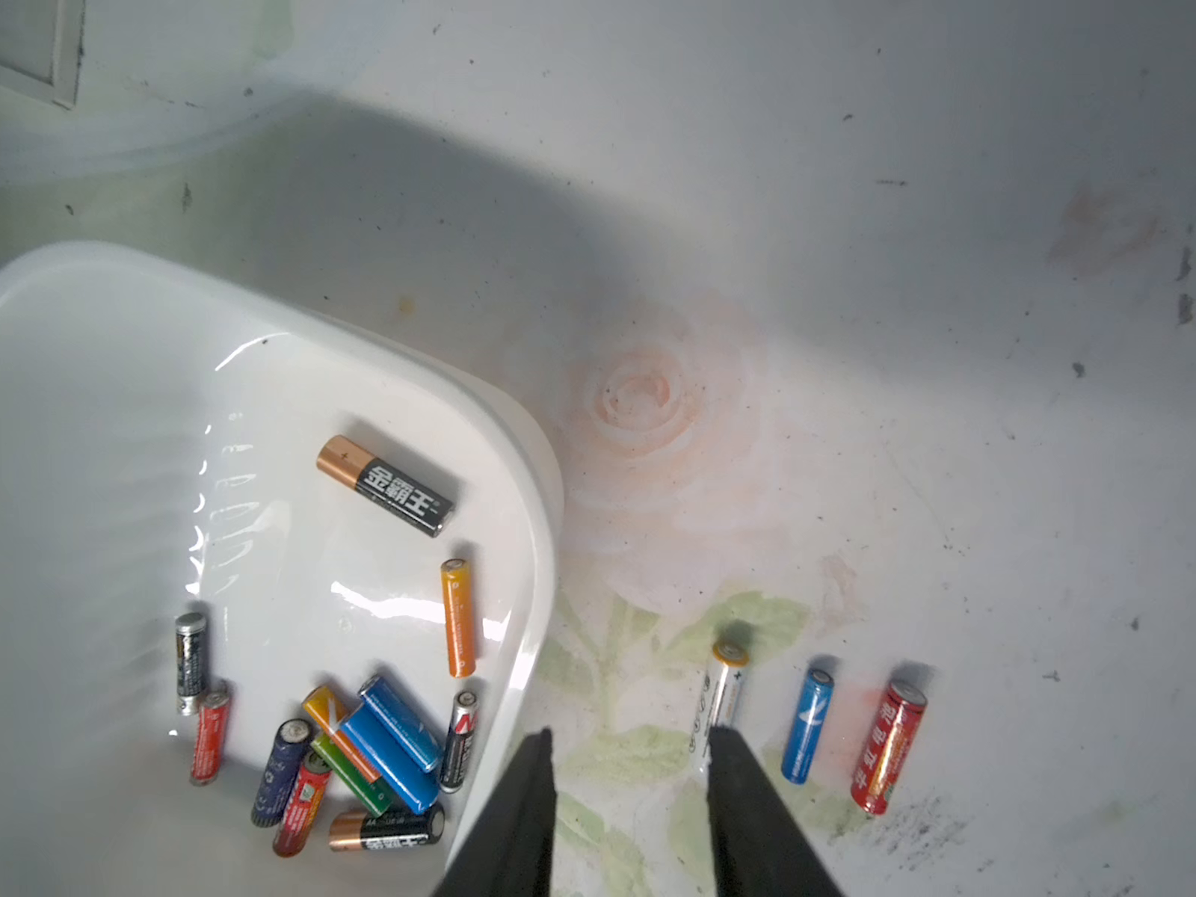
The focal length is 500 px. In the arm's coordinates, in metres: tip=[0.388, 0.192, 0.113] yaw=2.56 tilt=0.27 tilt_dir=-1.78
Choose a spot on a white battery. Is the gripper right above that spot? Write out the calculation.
White battery: pixel (723, 682)
Where the gripper would land: (644, 543)
Gap right in the image ≈ 0.030 m
Gap up in the image ≈ -0.046 m
Image right, in the arm's axes = (cos(yaw), sin(yaw)) = (cos(2.56), sin(2.56)) = (-0.836, 0.549)
Image up, in the arm's axes = (-sin(yaw), cos(yaw)) = (-0.549, -0.836)
Move = gap right × image right + gap up × image up = 0.030 × (-0.836, 0.549) + (-0.046) × (-0.549, -0.836) = (0.000, 0.055) m
New position = tip + move = (0.388, 0.192) + (0.000, 0.055) = (0.388, 0.247) m
Length of the move = √(0.000² + 0.055²) = 0.055 m
Lined up (within 0.02 m)? 0.055 ≥ 0.02, so no
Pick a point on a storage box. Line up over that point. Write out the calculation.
Storage box: pixel (539, 543)
Where the gripper would land: (644, 543)
Gap right in the image ≈ -0.024 m
Gap up in the image ≈ 0.024 m
Image right, in the arm's axes = (cos(yaw), sin(yaw)) = (cos(2.56), sin(2.56)) = (-0.836, 0.549)
Image up, in the arm's axes = (-sin(yaw), cos(yaw)) = (-0.549, -0.836)
Move = gap right × image right + gap up × image up = -0.024 × (-0.836, 0.549) + 0.024 × (-0.549, -0.836) = (0.007, -0.033) m
New position = tip + move = (0.388, 0.192) + (0.007, -0.033) = (0.395, 0.159) m
Length of the move = √(0.007² + (-0.033)²) = 0.034 m
Lined up before the move (within 0.02 m)? 0.034 ≥ 0.02, so no
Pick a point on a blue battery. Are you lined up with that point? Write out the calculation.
Blue battery: pixel (811, 722)
Where the gripper would land: (644, 543)
Gap right in the image ≈ 0.065 m
Gap up in the image ≈ -0.063 m
Image right, in the arm's axes = (cos(yaw), sin(yaw)) = (cos(2.56), sin(2.56)) = (-0.836, 0.549)
Image up, in the arm's axes = (-sin(yaw), cos(yaw)) = (-0.549, -0.836)
Move = gap right × image right + gap up × image up = 0.065 × (-0.836, 0.549) + (-0.063) × (-0.549, -0.836) = (-0.020, 0.088) m
New position = tip + move = (0.388, 0.192) + (-0.020, 0.088) = (0.368, 0.280) m
Length of the move = √((-0.020)² + 0.088²) = 0.090 m
Lined up (within 0.02 m)? 0.090 ≥ 0.02, so no
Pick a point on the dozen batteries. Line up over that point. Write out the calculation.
Dozen batteries: pixel (374, 744)
Where the gripper would land: (644, 543)
Gap right in the image ≈ -0.111 m
Gap up in the image ≈ -0.082 m
Image right, in the arm's axes = (cos(yaw), sin(yaw)) = (cos(2.56), sin(2.56)) = (-0.836, 0.549)
Image up, in the arm's axes = (-sin(yaw), cos(yaw)) = (-0.549, -0.836)
Move = gap right × image right + gap up × image up = -0.111 × (-0.836, 0.549) + (-0.082) × (-0.549, -0.836) = (0.138, 0.008) m
New position = tip + move = (0.388, 0.192) + (0.138, 0.008) = (0.526, 0.200) m
Length of the move = √(0.138² + 0.008²) = 0.138 m
Lined up before the move (within 0.02 m)? 0.138 ≥ 0.02, so no
